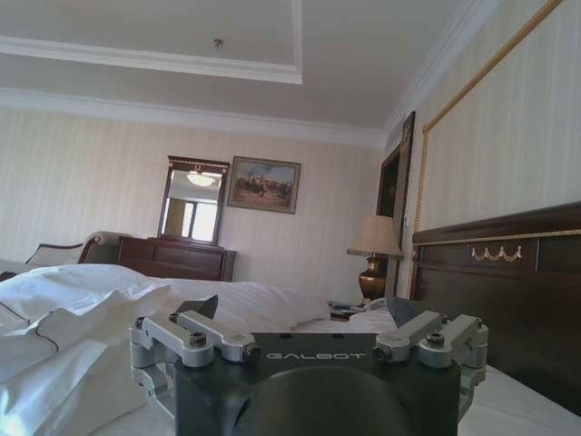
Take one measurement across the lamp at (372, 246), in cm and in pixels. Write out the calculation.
Physical span ~ 58.0 cm
Edges: (365, 217), (384, 291)
Span in the image = sqrt((384 - 365)**2 + (291 - 217)**2) = 76 px
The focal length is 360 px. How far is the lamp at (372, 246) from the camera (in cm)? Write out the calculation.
Depth = focal length * physical span / span in the image = 360 * 58.0 / 76 = 274.7 cm
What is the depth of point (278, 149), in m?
4.156
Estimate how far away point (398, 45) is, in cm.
249.4
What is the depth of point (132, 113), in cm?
426.5
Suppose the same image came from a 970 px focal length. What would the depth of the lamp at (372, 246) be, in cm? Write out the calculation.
Depth = focal length * physical span / span in the image = 970 * 58.0 / 76 = 740.3 cm
